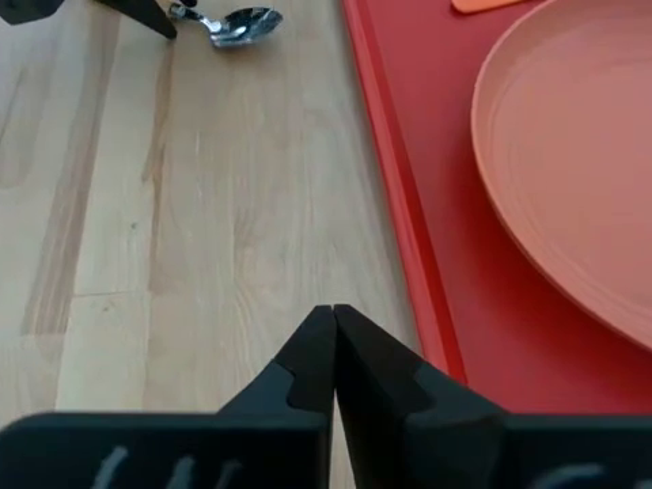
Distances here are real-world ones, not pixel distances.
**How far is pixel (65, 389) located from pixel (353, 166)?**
20.0 cm

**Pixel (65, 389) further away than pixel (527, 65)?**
no

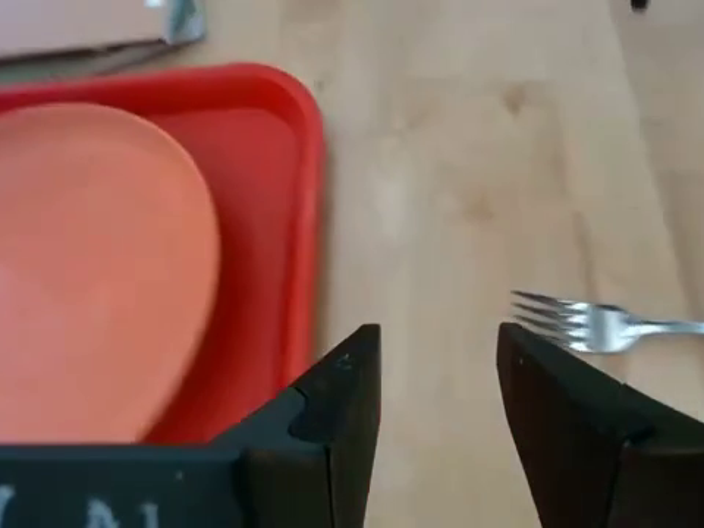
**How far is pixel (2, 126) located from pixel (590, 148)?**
36.4 cm

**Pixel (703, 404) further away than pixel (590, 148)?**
no

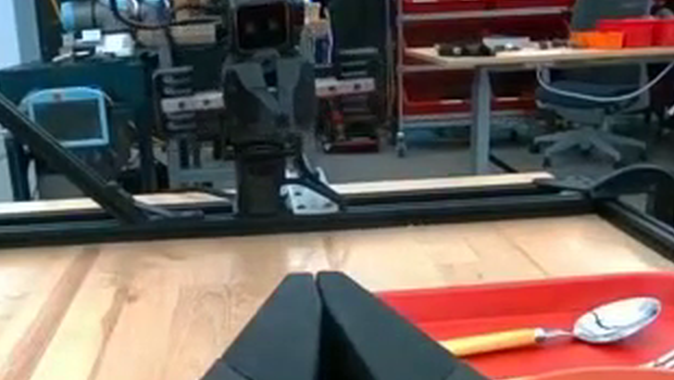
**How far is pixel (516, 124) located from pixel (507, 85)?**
27.4 cm

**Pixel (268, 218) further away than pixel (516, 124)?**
no

